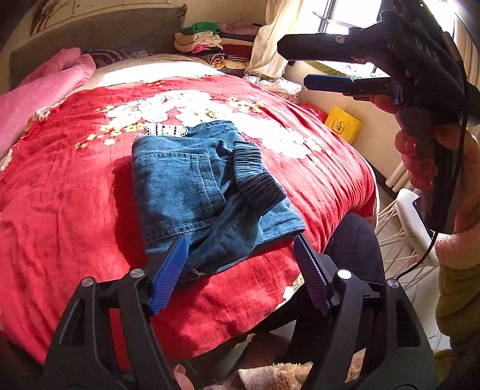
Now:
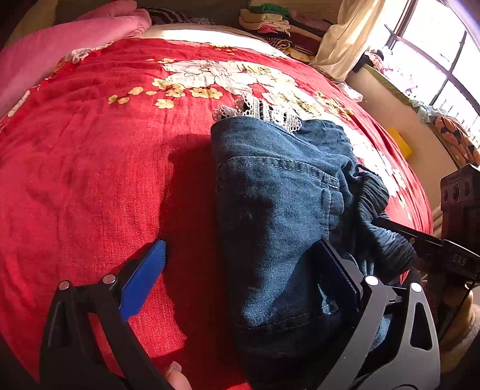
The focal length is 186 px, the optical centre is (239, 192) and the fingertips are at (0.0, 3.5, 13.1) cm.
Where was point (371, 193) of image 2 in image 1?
[241, 155]
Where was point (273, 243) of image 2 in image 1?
[151, 188]
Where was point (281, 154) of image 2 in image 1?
[162, 149]
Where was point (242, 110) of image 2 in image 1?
[146, 133]
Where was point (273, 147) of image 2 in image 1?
[158, 147]
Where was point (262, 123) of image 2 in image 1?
[154, 137]
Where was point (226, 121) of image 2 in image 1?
[136, 142]
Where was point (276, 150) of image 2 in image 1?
[160, 148]
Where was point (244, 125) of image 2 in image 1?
[144, 141]
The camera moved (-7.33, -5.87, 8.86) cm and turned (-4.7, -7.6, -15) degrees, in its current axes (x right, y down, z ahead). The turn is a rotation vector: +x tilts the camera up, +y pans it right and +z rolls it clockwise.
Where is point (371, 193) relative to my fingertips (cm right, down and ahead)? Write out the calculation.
Match in image 1: (241, 155)
Lens distortion: too large to triangulate
Estimated depth ≈ 12.3 cm
Right of the camera ≈ 10.7 cm
Down from the camera ≈ 0.1 cm
From the fingertips = (right, down, depth) - fingertips = (10.7, 0.1, 12.3) - (0.0, 3.5, 13.1) = (10.7, -3.4, -0.8) cm
Between the fingers? no
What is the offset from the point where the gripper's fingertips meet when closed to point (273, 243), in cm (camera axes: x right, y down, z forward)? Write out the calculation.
Match in image 1: (151, 188)
Lens distortion: too large to triangulate
Estimated depth ≈ 8.2 cm
Right of the camera = (x - centre x) * depth / focal length = (273 - 239) * 8.2 / 186 = 1.5 cm
Down from the camera = (y - centre y) * depth / focal length = (243 - 192) * 8.2 / 186 = 2.2 cm
From the fingertips = (right, down, depth) - fingertips = (1.5, 2.2, 8.2) - (0.0, 3.5, 13.1) = (1.5, -1.3, -4.9) cm
Between the fingers? no
